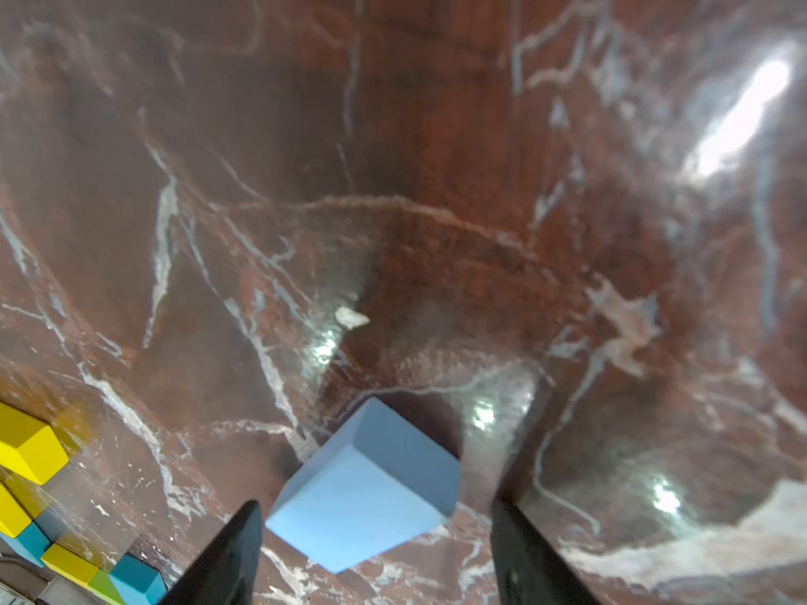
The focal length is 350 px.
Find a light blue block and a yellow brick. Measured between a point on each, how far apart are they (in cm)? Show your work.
Light blue block: pixel (374, 489), depth ~ 8.2 cm
Yellow brick: pixel (61, 559), depth ~ 31.3 cm
Offset in the image plane ~ 32.5 cm
Depth offset = 31.3 - 8.2 = 23.1 cm
Distance = sqrt(offset in the image plane**2 + depth offset**2) = sqrt(32.5**2 + 23.1**2) = 39.9 cm
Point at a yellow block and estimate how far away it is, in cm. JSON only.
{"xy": [2, 433], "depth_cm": 16.2}
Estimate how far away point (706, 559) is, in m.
0.081
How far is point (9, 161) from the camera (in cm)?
8.7
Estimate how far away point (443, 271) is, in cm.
6.5
